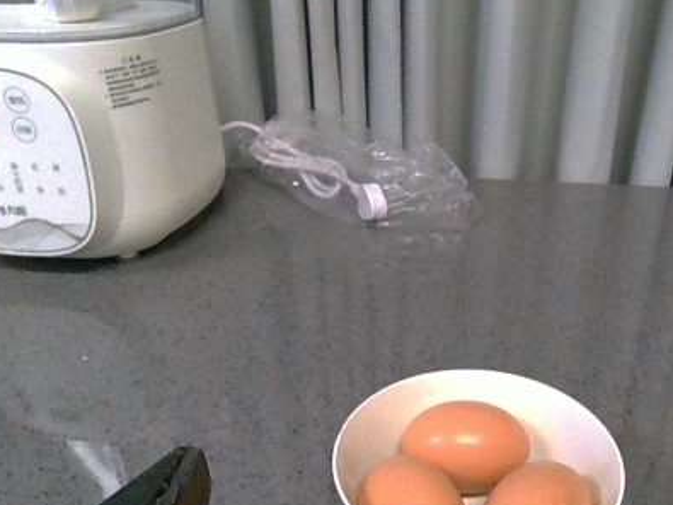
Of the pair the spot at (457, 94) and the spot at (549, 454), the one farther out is the spot at (457, 94).
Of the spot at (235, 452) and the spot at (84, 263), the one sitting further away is the spot at (84, 263).
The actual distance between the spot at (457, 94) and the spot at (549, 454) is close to 49.1 centimeters.
